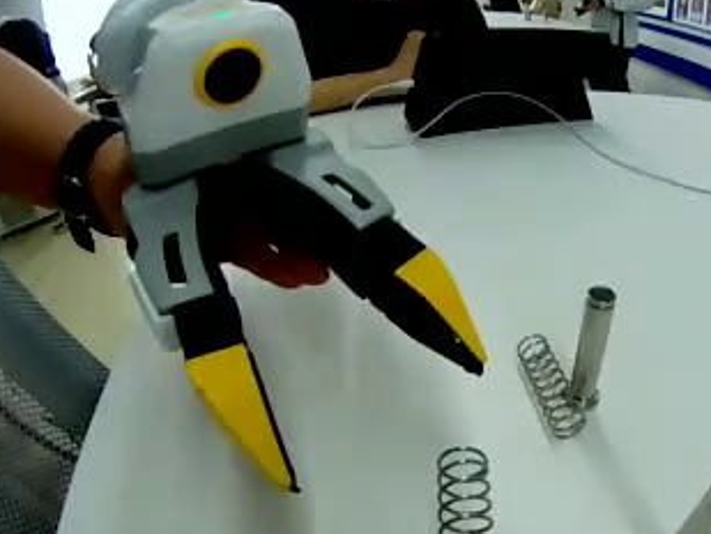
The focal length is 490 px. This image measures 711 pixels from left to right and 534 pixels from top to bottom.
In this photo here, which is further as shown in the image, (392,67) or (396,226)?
(392,67)

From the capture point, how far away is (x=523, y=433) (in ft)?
0.595

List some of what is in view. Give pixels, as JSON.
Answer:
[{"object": "held spring", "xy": [463, 519]}]

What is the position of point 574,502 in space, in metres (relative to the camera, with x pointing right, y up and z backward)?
(0.078, -0.087, -0.150)

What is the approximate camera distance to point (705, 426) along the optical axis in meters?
0.162

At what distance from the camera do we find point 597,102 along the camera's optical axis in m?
0.620

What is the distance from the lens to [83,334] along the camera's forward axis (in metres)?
1.763

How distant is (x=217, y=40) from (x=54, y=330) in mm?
195

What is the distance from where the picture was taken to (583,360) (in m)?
0.175

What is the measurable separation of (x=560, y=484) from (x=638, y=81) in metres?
4.204

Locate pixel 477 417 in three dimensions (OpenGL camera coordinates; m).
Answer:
(0.051, -0.064, -0.194)

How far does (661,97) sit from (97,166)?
31.33 inches

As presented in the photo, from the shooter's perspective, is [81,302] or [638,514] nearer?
[638,514]

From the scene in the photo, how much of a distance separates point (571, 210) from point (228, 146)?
0.851 feet

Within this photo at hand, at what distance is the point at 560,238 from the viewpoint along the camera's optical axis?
1.005ft

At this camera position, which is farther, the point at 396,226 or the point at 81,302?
the point at 81,302

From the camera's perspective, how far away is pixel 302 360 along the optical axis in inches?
9.58

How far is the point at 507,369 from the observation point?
0.703 feet
